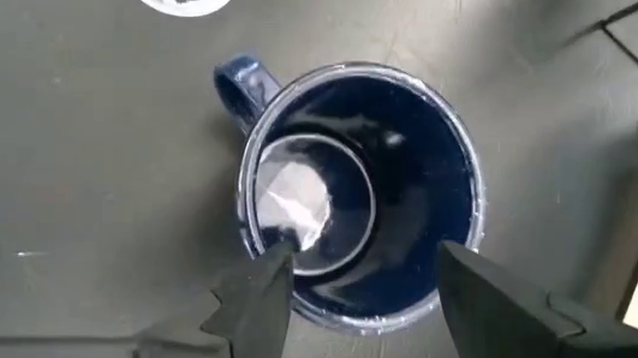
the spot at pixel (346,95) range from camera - 0.156 m
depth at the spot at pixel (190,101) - 0.214 m
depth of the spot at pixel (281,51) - 0.233 m
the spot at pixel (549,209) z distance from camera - 0.289 m
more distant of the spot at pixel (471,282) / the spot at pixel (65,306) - the spot at pixel (65,306)
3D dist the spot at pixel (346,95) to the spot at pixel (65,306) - 0.167 m
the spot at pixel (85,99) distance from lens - 0.198 m
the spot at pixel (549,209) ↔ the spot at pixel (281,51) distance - 0.228 m
